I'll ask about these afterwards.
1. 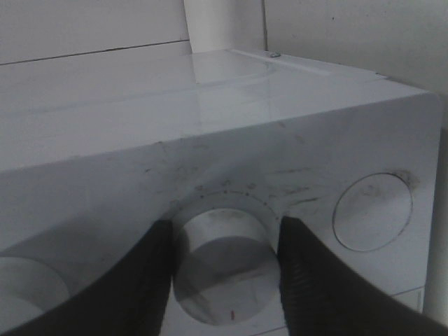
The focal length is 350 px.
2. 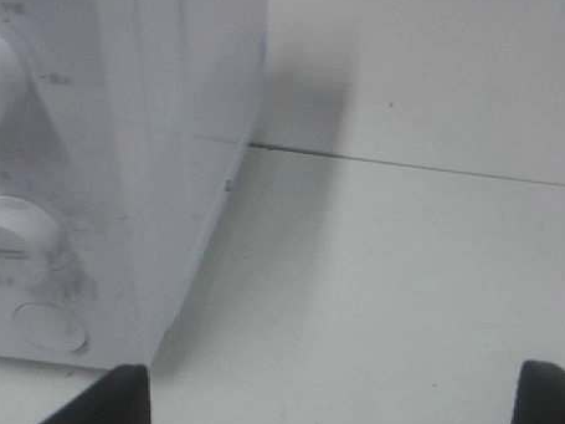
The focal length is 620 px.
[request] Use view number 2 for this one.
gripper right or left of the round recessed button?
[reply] Right
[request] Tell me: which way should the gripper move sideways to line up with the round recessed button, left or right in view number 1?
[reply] Right
